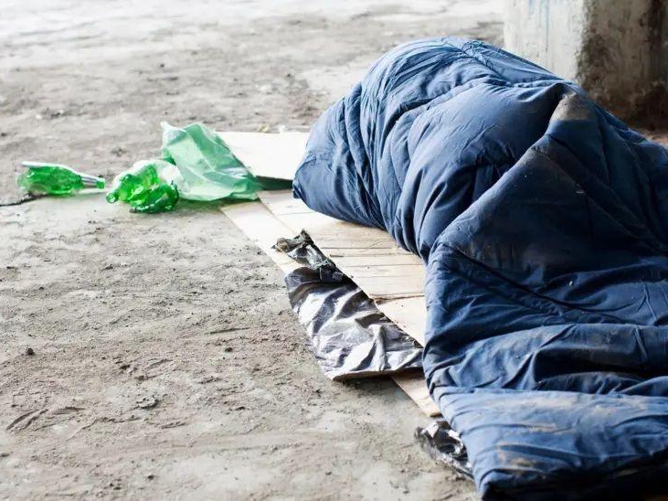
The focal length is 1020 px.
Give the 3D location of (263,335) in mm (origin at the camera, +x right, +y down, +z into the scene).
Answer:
(-226, 272, 3277)

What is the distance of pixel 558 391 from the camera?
2380 mm

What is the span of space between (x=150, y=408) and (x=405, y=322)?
794 millimetres

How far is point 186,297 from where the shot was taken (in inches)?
142

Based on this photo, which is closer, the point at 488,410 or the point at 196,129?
the point at 488,410

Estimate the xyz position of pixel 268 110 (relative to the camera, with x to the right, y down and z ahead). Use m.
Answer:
(-0.40, -0.86, 6.22)

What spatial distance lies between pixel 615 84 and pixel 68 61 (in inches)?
162

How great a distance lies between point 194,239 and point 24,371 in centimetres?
121

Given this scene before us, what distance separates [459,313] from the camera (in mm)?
2670

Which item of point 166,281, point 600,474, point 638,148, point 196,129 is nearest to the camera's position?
point 600,474

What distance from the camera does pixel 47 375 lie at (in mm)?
3054

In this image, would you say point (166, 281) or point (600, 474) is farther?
point (166, 281)

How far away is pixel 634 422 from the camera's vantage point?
2.20 metres

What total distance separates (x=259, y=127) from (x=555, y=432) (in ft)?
12.8

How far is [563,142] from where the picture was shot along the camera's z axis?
2.87 meters

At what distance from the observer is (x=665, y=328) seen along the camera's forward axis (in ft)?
8.20

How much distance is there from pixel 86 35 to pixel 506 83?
605 cm

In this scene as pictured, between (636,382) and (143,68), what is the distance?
5.64 meters

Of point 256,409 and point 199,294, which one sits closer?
point 256,409

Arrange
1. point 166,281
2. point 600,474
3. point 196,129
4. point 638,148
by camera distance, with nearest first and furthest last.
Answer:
point 600,474, point 638,148, point 166,281, point 196,129

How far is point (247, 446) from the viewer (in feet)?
8.58

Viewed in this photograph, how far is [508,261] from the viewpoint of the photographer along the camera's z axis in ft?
8.96

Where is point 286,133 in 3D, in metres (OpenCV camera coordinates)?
(-0.25, -0.62, 5.35)
